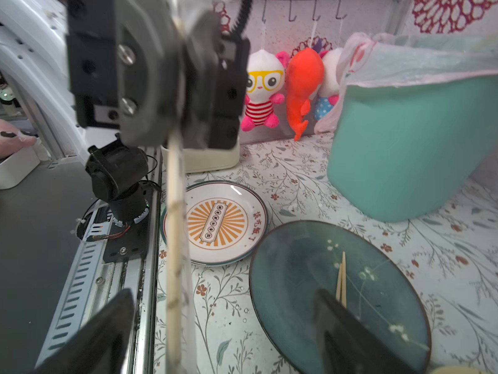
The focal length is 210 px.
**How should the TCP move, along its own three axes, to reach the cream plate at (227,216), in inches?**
0.2 to the right, 6.0 down, 11.1 forward

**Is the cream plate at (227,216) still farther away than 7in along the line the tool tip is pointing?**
yes

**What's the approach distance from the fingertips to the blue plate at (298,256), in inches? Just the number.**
7.4

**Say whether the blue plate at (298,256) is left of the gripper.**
no

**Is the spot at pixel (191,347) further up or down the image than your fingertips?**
down

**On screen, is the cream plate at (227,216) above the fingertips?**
yes

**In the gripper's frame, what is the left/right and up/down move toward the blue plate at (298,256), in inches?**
4.6 to the right, 6.3 down

